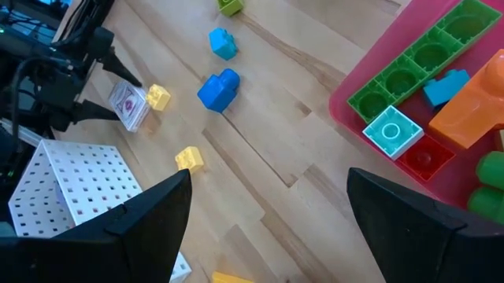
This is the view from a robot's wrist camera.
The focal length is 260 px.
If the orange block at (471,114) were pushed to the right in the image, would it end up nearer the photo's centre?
No.
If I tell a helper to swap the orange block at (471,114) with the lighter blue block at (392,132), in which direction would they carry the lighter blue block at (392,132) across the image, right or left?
Right.
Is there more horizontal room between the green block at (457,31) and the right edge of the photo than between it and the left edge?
No.
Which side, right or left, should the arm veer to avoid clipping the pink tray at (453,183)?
Left.
